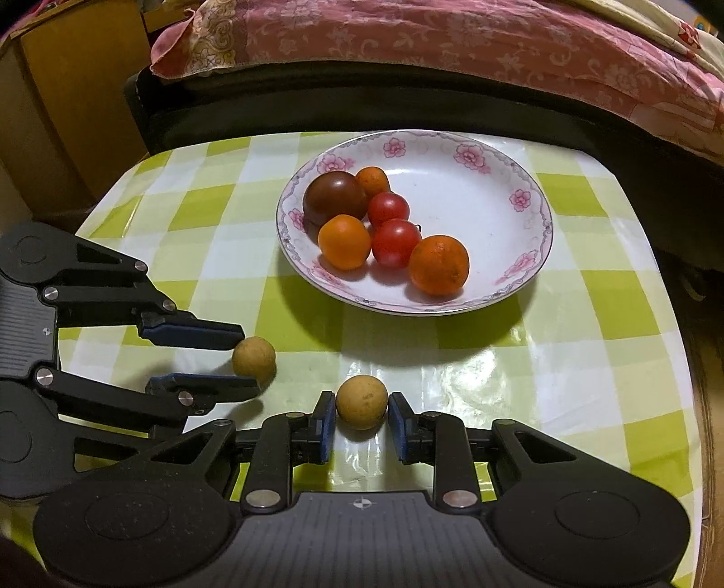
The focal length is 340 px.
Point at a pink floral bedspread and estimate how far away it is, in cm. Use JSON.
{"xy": [574, 68], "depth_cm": 20.5}
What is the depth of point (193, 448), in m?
0.08
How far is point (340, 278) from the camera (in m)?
0.20
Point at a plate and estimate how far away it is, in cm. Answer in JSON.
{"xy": [464, 191], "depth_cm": 24.0}
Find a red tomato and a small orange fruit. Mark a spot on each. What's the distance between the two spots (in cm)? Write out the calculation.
Red tomato: at (396, 239), depth ≈ 19.1 cm
Small orange fruit: at (345, 241), depth ≈ 19.0 cm
Gap across the image ≈ 2.9 cm
Depth gap = 19.1 − 19.0 = 0.1 cm
Distance = √(gap across the image² + depth gap²) = √(2.9² + 0.1²) = 2.9 cm
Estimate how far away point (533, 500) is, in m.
0.05
